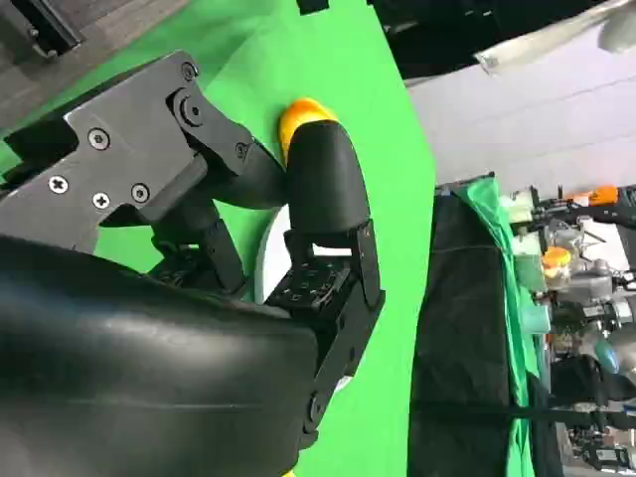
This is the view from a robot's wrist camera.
Input: Please determine how far apart the point at column 268, row 281 and the orange bun at column 295, row 114 are. Measure in millimetres.
Output: 181
